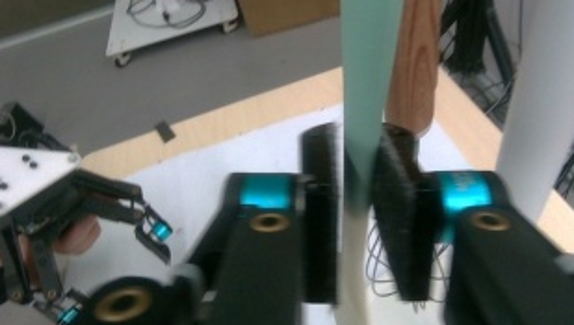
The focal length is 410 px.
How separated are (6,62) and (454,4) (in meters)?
2.37

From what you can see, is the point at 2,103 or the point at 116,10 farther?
the point at 116,10

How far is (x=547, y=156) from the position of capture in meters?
0.12

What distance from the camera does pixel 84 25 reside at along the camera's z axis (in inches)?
95.19

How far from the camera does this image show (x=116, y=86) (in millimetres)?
1913

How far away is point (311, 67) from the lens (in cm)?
168.2

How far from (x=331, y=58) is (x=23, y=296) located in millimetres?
1539

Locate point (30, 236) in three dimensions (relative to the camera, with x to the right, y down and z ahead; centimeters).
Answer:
(-19.4, 5.6, 32.2)

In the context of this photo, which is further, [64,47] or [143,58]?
[64,47]

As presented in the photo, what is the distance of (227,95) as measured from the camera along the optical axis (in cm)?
168.3

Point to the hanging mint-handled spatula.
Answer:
(370, 60)

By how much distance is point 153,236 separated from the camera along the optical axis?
0.35 m

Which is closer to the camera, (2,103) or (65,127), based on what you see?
(65,127)

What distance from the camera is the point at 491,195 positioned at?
0.255ft

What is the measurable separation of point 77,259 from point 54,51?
7.083 feet

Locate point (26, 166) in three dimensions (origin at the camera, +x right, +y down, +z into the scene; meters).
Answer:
(-0.175, 0.002, 0.283)

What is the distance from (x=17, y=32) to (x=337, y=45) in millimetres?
1931

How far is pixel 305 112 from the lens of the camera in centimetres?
61.3
